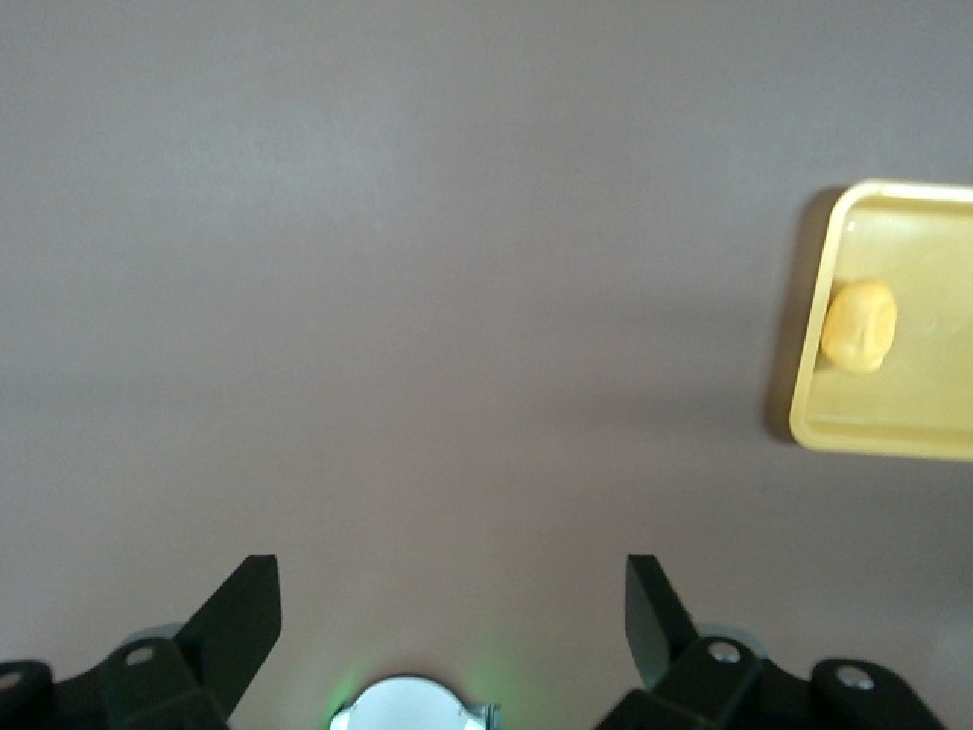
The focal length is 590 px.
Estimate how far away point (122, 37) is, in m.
0.55
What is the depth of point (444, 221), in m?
0.58
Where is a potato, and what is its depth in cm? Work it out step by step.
Location: (862, 323)
Edges: (851, 372), (868, 279)
Span in the image = √((868 - 851)² + (372 - 279)²) = 95 px
True span ≈ 9.0 cm
Depth = focal length × true span / span in the image = 590 × 9.0 / 95 = 55.9 cm
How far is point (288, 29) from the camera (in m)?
0.54
